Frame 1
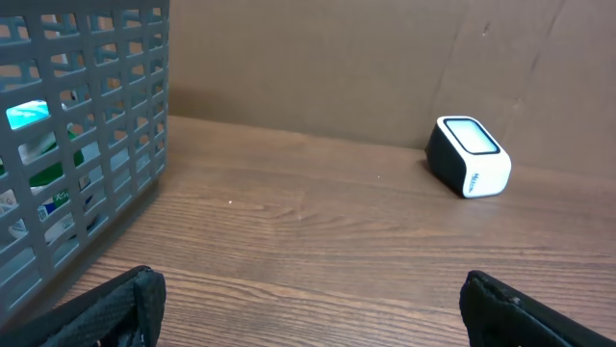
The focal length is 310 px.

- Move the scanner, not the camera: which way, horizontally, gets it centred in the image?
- Left.
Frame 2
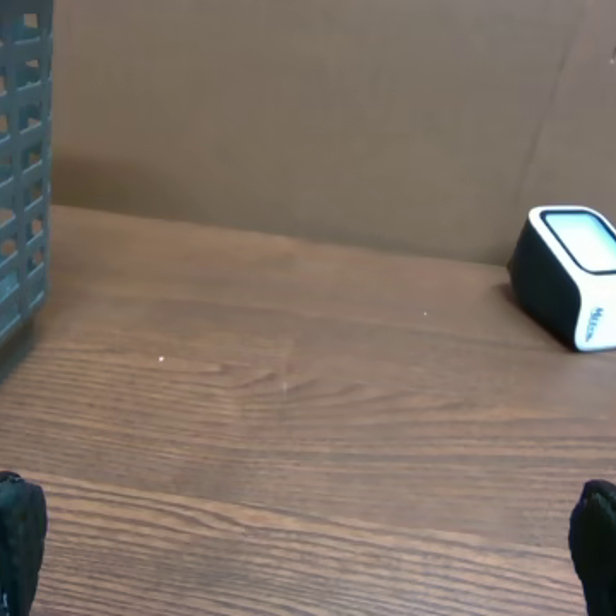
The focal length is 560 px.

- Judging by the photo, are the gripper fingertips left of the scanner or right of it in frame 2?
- Left.
